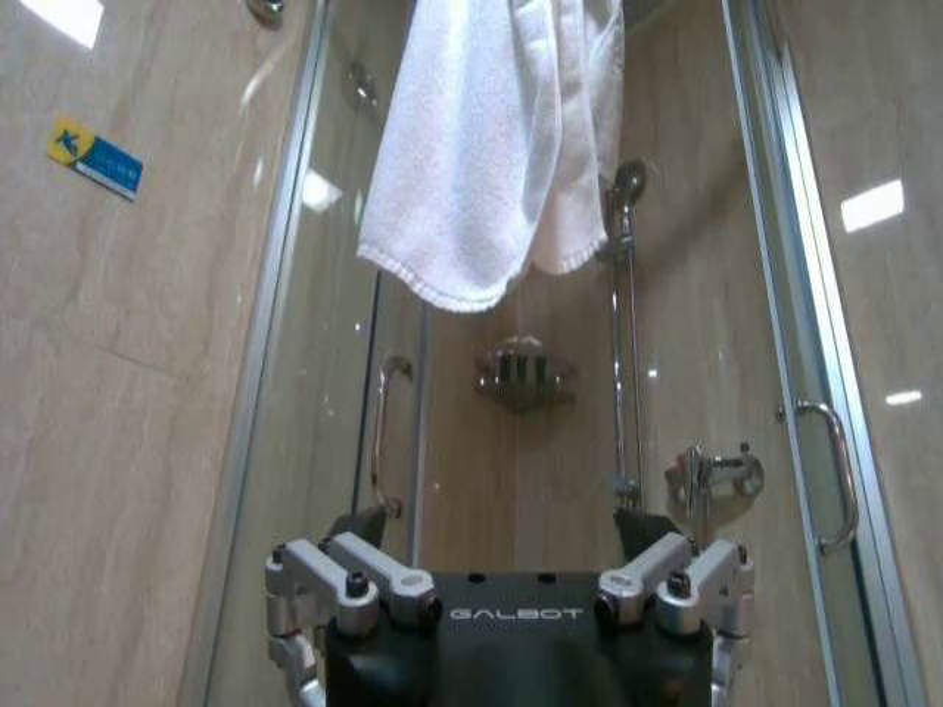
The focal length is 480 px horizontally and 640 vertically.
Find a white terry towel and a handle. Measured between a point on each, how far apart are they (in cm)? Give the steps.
White terry towel: pixel (498, 143), depth ≈ 58.0 cm
Handle: pixel (833, 544), depth ≈ 61.6 cm
Offset across the image ≈ 57.9 cm
Depth offset = 61.6 - 58.0 = 3.6 cm
Distance = √(offset across the image² + depth offset²) = √(57.9² + 3.6²) = 58.0 cm
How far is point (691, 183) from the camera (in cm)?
136.3
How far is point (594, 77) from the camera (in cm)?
66.2
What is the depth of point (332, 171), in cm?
113.0
